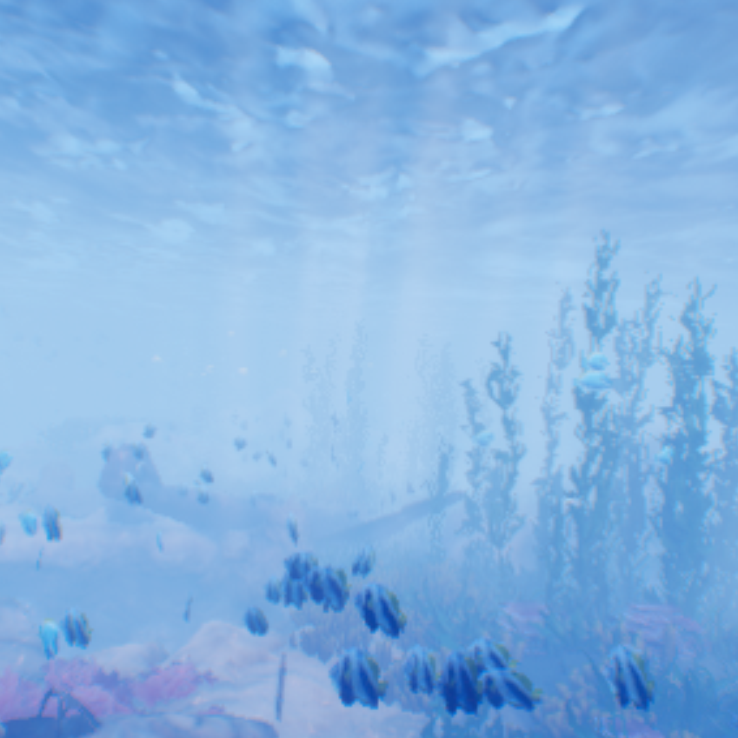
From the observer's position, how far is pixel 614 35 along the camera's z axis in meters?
16.5

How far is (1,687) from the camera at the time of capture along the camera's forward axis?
12313mm

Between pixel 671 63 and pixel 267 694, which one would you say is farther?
pixel 671 63

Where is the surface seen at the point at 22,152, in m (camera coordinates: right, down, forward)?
(-11.73, -7.32, 28.01)

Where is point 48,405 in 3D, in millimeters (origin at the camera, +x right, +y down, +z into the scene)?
(-24377, 2749, 63143)

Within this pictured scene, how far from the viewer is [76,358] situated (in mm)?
67109

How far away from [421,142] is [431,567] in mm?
11951

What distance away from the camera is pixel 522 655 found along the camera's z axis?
15.3 metres

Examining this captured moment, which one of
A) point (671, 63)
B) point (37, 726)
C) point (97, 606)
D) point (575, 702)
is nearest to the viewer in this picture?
point (37, 726)

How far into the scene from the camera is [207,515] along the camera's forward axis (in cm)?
2600

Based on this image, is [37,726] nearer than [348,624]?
Yes

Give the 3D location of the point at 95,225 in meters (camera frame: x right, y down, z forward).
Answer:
(-13.29, -6.96, 40.25)

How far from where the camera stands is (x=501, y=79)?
62.8 ft

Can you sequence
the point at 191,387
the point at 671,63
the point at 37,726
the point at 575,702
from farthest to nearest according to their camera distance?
the point at 191,387, the point at 671,63, the point at 575,702, the point at 37,726

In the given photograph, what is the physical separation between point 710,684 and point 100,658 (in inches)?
418

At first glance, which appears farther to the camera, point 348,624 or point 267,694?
point 348,624

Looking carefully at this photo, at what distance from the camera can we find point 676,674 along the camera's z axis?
41.3 feet

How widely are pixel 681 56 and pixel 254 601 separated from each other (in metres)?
17.5

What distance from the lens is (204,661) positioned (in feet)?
50.3

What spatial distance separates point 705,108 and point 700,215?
11173mm

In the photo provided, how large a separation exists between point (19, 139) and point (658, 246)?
25888 millimetres

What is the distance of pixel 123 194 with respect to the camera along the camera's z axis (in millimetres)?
33185

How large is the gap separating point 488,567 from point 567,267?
24453 millimetres
